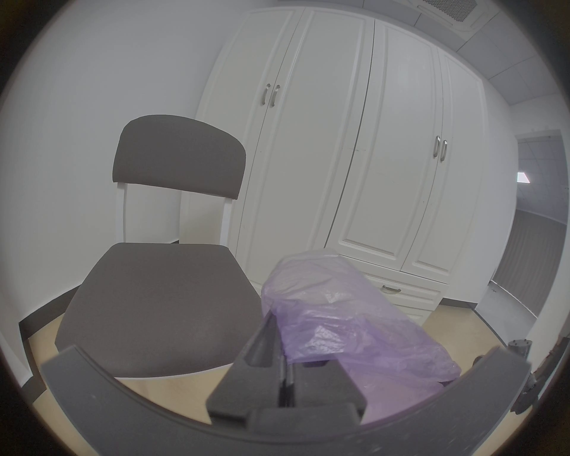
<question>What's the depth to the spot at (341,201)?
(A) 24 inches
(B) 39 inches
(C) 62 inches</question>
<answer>(A) 24 inches</answer>
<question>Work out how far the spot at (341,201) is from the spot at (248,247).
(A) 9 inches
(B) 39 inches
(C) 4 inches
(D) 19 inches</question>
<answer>(D) 19 inches</answer>
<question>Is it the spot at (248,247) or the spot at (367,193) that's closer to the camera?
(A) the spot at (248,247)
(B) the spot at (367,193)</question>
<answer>(B) the spot at (367,193)</answer>
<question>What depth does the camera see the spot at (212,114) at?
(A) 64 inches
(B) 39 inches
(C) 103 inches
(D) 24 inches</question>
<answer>(D) 24 inches</answer>
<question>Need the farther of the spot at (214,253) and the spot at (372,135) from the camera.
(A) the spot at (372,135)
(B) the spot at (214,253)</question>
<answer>(A) the spot at (372,135)</answer>
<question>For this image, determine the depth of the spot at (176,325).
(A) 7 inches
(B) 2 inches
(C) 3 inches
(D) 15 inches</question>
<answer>(A) 7 inches</answer>
